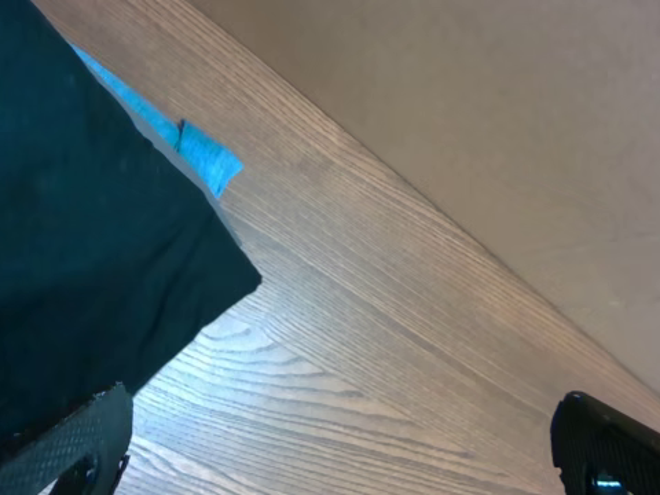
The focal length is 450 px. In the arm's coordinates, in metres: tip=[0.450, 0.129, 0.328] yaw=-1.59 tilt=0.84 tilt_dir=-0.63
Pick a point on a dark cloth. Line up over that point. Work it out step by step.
Dark cloth: at (76, 263)
Going straight down, the gripper lands at: (148, 360)
Offset right in the picture ≈ -0.048 m
Offset up in the picture ≈ 0.058 m
Picture right, in the arm's axes = (cos(yaw), sin(yaw)) = (cos(-1.59), sin(-1.59)) = (-0.019, -1.000)
Picture up, in the arm's axes = (-sin(yaw), cos(yaw)) = (1.000, -0.019)
Move = offset right · picture right + offset up · picture up = -0.048 · (-0.019, -1.000) + 0.058 · (1.000, -0.019) = (0.059, 0.047) m
Goal = tip + move = (0.450, 0.129) + (0.059, 0.047) = (0.509, 0.176) m
Length of the move = √(0.059² + 0.047²) = 0.075 m
Lined up before moving (within 0.02 m)? 0.075 ≥ 0.02, so no
